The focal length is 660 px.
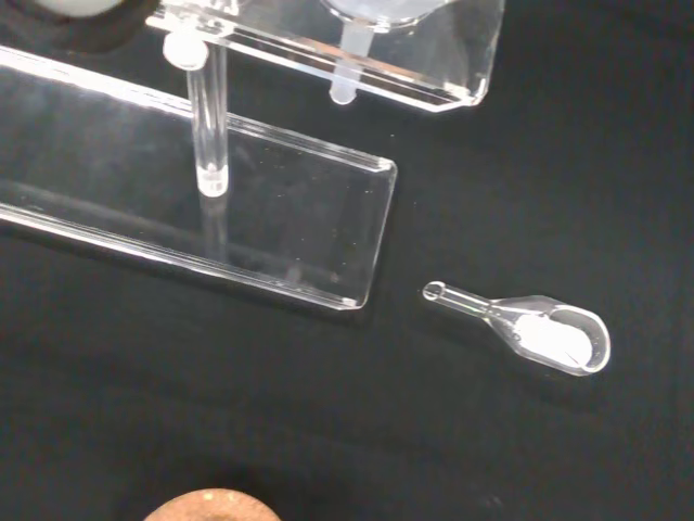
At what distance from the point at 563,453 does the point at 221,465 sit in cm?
17.9

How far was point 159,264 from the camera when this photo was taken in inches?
13.83

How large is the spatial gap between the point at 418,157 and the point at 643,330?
0.544ft

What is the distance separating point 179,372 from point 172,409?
0.018 m

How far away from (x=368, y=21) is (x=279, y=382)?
0.659 feet

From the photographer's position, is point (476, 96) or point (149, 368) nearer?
point (476, 96)

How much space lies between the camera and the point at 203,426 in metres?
0.328

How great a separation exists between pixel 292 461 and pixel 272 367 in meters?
0.048

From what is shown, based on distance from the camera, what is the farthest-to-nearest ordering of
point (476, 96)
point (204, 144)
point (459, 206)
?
point (459, 206), point (204, 144), point (476, 96)

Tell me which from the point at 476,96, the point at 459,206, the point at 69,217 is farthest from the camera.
the point at 459,206

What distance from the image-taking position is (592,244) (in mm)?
402

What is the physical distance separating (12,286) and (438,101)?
24.5 centimetres

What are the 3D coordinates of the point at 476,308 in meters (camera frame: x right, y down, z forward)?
(0.071, 0.027, 0.372)

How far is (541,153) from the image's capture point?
417mm

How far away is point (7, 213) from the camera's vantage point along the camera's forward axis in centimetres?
34.6

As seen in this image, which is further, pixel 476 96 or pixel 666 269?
pixel 666 269

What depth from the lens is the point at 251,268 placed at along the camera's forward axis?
0.359m

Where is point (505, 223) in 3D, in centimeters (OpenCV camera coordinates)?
(9.3, -2.3, 39.6)

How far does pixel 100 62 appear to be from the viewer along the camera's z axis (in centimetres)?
38.5

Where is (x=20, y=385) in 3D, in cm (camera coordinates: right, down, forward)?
(-15.8, 6.0, 32.0)

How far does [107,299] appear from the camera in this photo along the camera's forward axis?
0.341 meters

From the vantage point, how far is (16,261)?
13.35 inches
